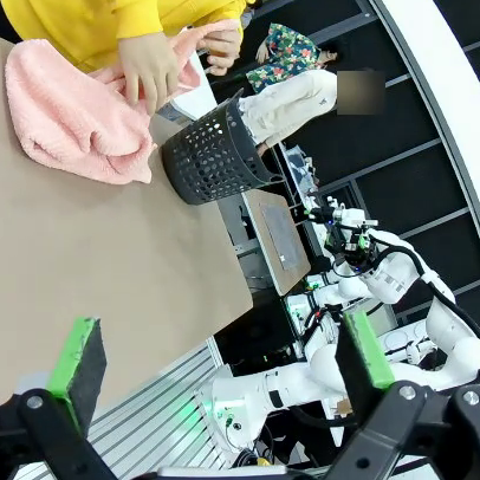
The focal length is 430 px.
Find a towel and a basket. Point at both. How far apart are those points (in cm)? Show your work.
Towel: at (76, 122), depth ≈ 64.1 cm
Basket: at (213, 162), depth ≈ 100.1 cm
Difference in the image plane ≈ 21.0 cm
Depth difference = 100.1 - 64.1 = 36.0 cm
Straight-line distance = sqrt(difference in the image plane^2 + depth difference^2) = sqrt(21.0^2 + 36.0^2) = 41.7 cm
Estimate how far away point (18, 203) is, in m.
0.53
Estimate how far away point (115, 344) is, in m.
0.61
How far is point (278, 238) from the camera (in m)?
2.45
